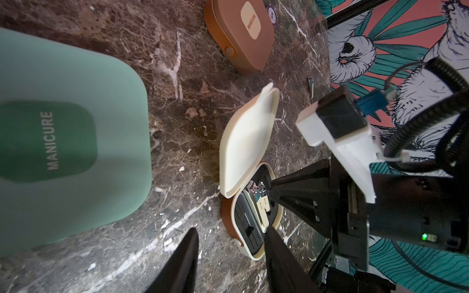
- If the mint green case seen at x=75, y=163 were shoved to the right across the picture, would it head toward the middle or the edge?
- the middle
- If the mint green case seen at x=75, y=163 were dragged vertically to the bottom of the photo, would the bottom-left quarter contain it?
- yes
